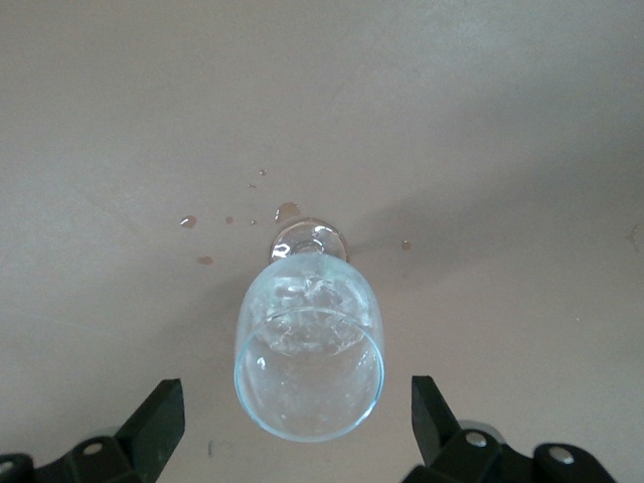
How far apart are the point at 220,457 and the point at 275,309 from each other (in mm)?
282

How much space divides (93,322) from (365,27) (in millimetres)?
357

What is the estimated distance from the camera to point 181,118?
32.6cm

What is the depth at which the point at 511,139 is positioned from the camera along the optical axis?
1.102 feet

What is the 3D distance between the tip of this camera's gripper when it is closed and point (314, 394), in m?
0.038

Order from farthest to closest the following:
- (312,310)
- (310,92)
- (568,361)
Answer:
1. (568,361)
2. (310,92)
3. (312,310)

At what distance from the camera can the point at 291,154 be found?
0.334m

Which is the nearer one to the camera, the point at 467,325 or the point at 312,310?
the point at 312,310

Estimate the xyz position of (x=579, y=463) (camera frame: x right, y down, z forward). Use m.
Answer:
(0.061, 0.052, 0.092)

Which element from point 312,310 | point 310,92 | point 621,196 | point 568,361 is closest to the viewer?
point 312,310

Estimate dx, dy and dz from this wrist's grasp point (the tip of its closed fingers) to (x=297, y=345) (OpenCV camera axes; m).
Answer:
(-0.004, -0.004, 0.048)

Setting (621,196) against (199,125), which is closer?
(199,125)

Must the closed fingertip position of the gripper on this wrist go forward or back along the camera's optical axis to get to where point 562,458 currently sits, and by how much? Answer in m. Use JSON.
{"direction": "back", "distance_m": 0.071}

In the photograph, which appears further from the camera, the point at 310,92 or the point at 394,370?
the point at 394,370

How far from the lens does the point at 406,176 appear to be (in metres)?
0.341

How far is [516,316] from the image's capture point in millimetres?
372

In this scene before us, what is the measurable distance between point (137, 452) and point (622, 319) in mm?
434

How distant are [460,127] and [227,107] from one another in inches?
7.80

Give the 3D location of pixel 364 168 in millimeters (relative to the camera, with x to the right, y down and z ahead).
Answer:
(35, -65, 338)

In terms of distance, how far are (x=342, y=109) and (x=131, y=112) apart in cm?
17.7

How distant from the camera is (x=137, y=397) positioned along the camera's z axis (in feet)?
1.250

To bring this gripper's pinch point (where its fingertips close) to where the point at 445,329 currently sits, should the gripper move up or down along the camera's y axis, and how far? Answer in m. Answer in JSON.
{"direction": "down", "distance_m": 0.023}

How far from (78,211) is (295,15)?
0.819ft

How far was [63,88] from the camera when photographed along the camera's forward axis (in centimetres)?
31.8

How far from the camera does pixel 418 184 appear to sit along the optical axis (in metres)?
0.342

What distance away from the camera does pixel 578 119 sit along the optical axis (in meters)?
0.333

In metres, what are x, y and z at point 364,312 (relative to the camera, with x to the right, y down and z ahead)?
(0.023, 0.039, 0.217)
